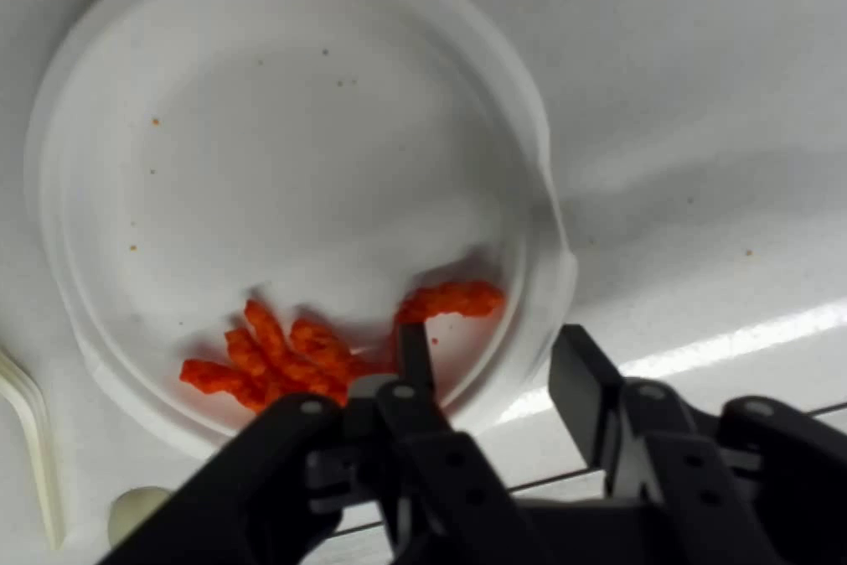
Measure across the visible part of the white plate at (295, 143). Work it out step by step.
Real size ≈ 14.6 cm
Edges: (44, 239), (551, 188)
Size in the image = √((551 − 44)² + (239 − 188)²) = 510 px
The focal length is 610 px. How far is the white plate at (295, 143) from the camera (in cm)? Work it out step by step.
Depth = focal length × real size / size in the image = 610 × 14.6 / 510 = 17.5 cm
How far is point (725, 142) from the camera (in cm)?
15.5
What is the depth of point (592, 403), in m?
0.140
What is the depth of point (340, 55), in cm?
15.6
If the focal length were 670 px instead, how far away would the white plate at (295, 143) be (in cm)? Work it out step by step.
Depth = focal length × real size / size in the image = 670 × 14.6 / 510 = 19.2 cm
